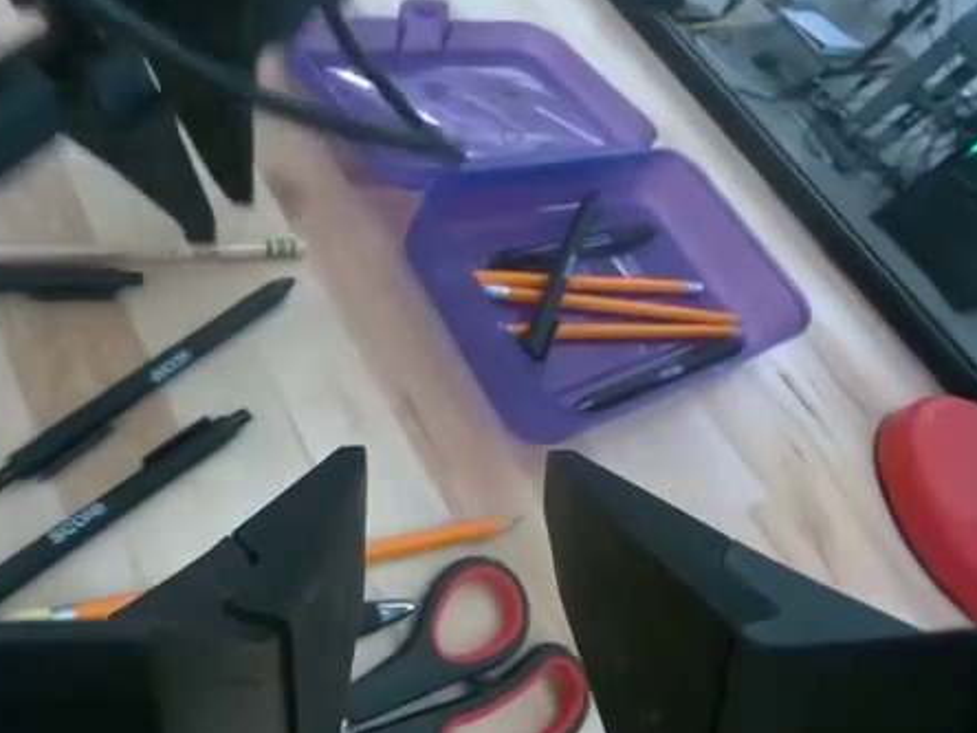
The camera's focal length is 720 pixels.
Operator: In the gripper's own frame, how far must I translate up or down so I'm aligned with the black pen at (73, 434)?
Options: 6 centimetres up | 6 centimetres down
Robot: 6 centimetres down
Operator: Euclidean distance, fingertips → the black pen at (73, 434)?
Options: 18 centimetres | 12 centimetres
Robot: 18 centimetres
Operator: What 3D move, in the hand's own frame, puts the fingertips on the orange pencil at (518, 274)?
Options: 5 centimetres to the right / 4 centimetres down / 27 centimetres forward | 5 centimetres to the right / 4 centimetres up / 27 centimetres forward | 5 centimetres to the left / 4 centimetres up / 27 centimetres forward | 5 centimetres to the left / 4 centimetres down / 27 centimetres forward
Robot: 5 centimetres to the right / 4 centimetres down / 27 centimetres forward
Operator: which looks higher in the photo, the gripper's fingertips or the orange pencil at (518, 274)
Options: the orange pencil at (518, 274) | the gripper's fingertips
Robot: the orange pencil at (518, 274)
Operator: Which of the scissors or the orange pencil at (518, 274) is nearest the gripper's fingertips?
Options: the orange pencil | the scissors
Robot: the scissors
